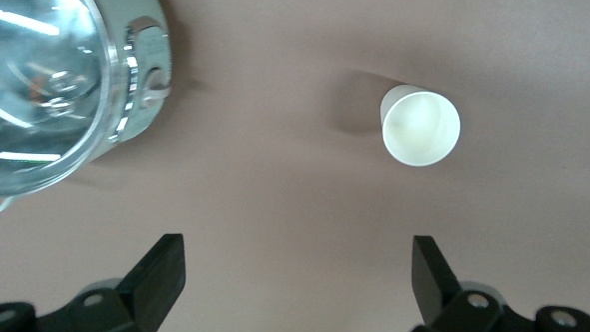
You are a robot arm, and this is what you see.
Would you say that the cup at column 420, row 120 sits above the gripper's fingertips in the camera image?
yes
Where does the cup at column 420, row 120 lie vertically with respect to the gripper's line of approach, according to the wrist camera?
30 millimetres up
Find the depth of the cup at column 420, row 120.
approx. 405 millimetres
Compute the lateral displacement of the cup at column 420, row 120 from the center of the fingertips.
113 millimetres to the right
